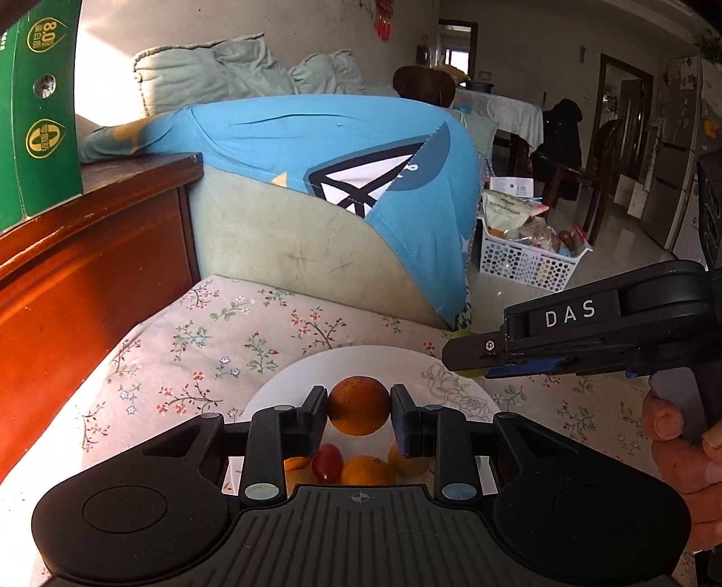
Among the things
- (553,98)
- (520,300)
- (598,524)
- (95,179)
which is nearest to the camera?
(598,524)

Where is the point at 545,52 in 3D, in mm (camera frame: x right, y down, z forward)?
(2343, -3313, 2856)

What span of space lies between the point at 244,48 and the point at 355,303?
76.3 cm

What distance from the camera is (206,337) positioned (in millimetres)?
313

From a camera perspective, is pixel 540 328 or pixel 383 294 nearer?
pixel 540 328

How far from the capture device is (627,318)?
0.082 meters

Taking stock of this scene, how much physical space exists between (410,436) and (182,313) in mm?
321

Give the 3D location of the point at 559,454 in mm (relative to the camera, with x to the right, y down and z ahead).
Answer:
(51, 37, 70)

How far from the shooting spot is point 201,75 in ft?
1.527

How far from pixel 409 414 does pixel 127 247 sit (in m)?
0.319

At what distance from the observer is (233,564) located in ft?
0.130

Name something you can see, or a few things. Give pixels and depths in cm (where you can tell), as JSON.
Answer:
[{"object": "red-brown wooden cabinet", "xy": [90, 253], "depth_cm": 23.3}, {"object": "floral cloth", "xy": [203, 343], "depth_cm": 30.6}, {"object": "orange tangerine", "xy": [359, 405], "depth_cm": 13.9}, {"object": "white plate", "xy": [307, 370], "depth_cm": 27.3}, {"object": "green carton", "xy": [41, 113]}, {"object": "blue-covered cushion", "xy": [316, 149], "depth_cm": 28.3}]

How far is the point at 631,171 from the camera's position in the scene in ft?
9.410

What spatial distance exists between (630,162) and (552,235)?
11.666ft

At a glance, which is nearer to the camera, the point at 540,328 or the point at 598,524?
the point at 598,524

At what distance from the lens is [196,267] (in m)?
0.396

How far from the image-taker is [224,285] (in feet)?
1.232

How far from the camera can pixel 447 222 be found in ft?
0.928
